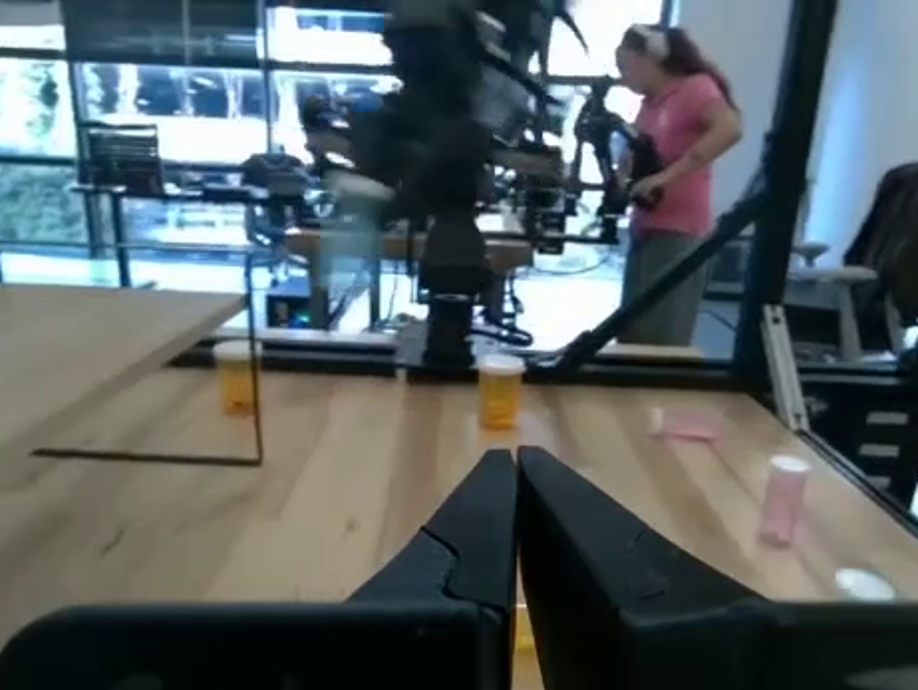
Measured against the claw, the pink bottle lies right.
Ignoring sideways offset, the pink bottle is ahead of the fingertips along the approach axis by 11.8 inches.
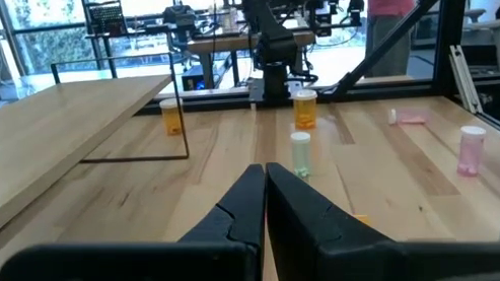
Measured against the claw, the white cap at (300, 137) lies right.
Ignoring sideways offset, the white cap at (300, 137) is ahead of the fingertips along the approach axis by 13.6 inches.
